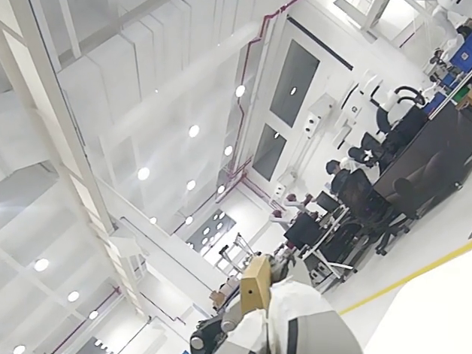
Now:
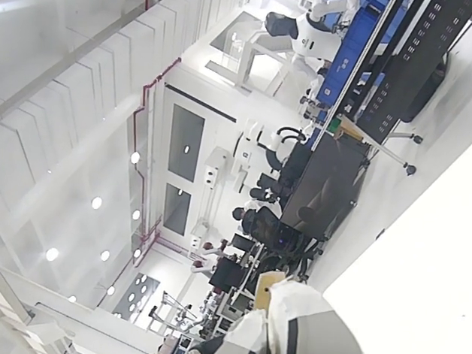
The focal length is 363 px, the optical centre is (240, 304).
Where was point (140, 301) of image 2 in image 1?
[214, 237]
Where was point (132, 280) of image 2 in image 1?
[210, 215]
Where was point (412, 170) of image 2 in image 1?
out of view
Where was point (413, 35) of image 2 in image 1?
out of view
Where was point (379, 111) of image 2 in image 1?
out of view
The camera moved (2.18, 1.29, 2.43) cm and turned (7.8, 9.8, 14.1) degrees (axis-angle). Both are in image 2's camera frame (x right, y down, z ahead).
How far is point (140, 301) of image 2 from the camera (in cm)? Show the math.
Match in image 1: (214, 237)
Lens distortion: small
Without the rotation = (214, 237) rotated by (-7.8, -9.8, -14.1) degrees = (142, 302)
Disparity in x = 142 - 140 = 2 px, too small to triangulate
Estimated depth ~ 563.6 cm
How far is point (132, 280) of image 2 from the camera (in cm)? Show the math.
Match in image 1: (210, 215)
Lens distortion: small
Without the rotation = (210, 215) rotated by (-7.8, -9.8, -14.1) degrees = (133, 281)
Disparity in x = 133 - 132 = 1 px, too small to triangulate
Estimated depth ~ 569.4 cm
